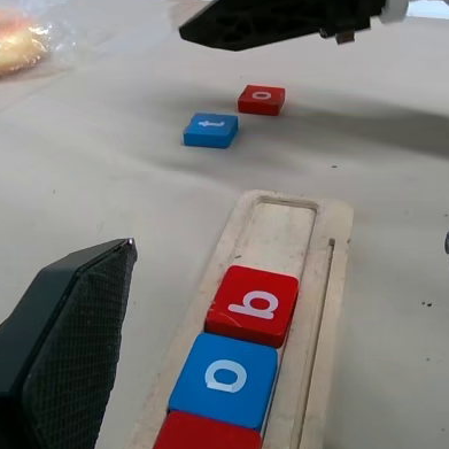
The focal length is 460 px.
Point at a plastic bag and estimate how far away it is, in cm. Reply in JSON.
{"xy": [1, 30], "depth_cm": 34.7}
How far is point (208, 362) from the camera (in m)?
0.141
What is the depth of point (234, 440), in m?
0.122
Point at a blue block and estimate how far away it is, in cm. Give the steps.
Pixel: (225, 381)
Endpoints: (183, 370), (271, 390)
Size in the image = sqrt((271 - 183)^2 + (390 - 370)^2) = 90 px
Physical size ≈ 2.7 cm
Distance = focal length * physical size / size in the image = 460 * 2.7 / 90 = 13.8 cm
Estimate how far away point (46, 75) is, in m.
0.370
